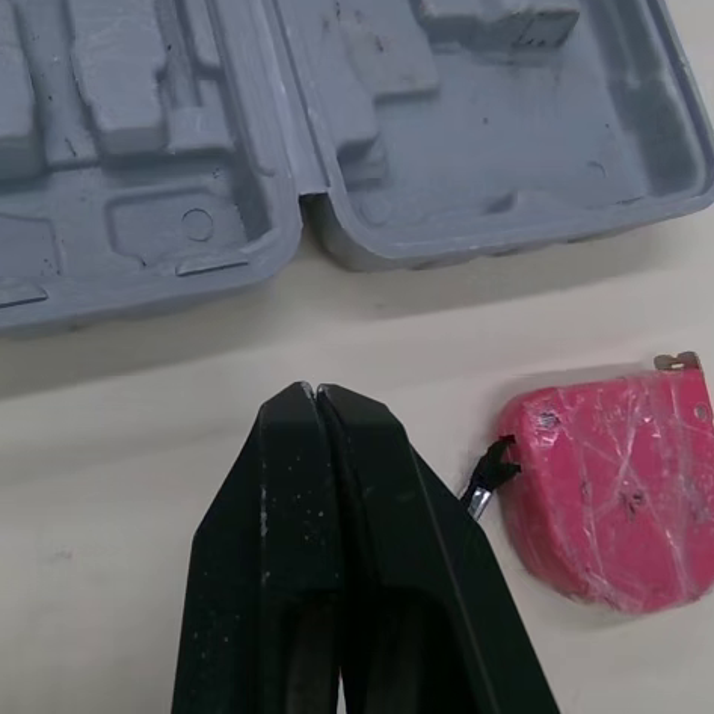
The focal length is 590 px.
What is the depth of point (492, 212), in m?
0.160
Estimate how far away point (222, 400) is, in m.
0.137
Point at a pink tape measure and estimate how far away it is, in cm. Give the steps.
Pixel: (618, 495)
Opposite edges: (589, 382), (642, 613)
Apparent size = sqrt((642 - 589)^2 + (613 - 382)^2) = 237 px
Physical size ≈ 5.7 cm
Distance = focal length * physical size / apparent size = 590 * 5.7 / 237 = 14.2 cm
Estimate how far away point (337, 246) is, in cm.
14.2
